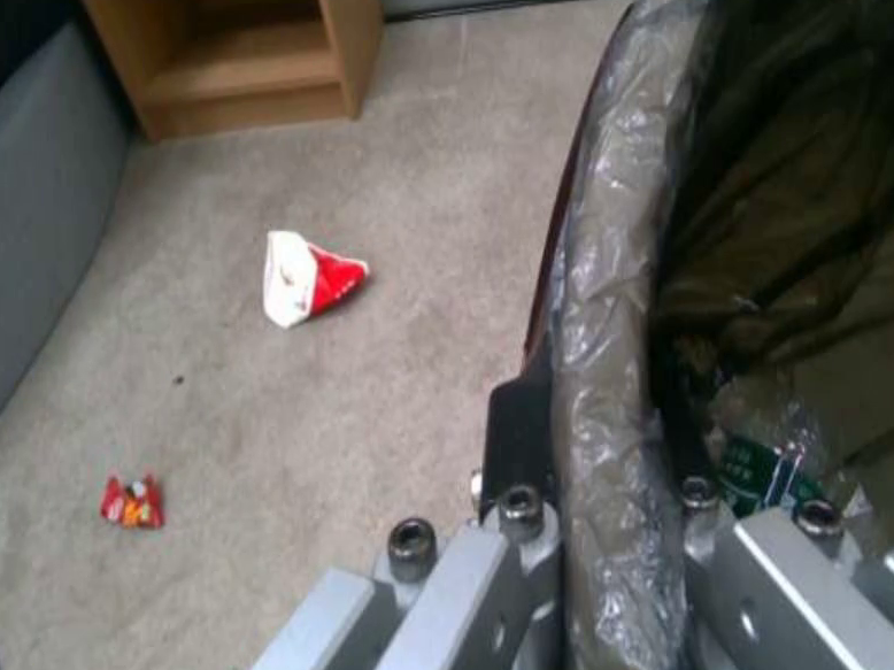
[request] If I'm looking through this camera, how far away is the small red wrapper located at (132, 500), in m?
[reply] 0.657
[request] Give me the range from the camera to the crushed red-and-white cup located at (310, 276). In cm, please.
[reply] 80.1
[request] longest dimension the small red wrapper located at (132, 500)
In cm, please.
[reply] 7.2
